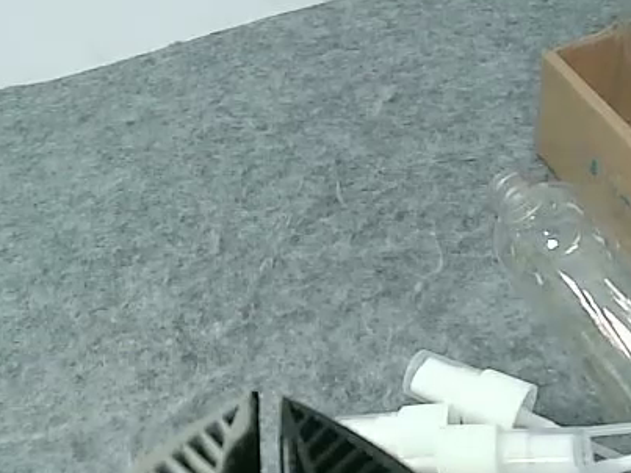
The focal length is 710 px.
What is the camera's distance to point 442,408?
0.755ft

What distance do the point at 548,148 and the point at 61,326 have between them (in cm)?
25.6

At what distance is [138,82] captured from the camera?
0.483 meters

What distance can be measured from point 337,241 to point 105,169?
0.156 m

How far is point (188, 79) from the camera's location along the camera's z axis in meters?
0.476

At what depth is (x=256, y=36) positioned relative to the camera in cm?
49.8

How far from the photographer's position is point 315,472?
4.26 inches

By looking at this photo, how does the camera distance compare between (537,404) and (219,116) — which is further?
(219,116)

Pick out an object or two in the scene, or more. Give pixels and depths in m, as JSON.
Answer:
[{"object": "spray tops", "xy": [500, 456], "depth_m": 0.205}, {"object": "uncapped bottle", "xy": [602, 299], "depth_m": 0.288}]

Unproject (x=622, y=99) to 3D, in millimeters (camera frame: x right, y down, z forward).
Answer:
(156, -69, 363)

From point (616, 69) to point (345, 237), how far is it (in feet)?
0.510

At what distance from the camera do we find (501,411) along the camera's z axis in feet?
0.744

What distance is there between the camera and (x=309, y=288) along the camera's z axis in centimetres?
33.4

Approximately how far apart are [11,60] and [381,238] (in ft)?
1.057

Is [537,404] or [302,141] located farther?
[302,141]

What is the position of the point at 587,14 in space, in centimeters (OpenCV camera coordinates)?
(17.3, -14.0, 46.0)

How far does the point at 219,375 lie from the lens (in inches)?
12.00
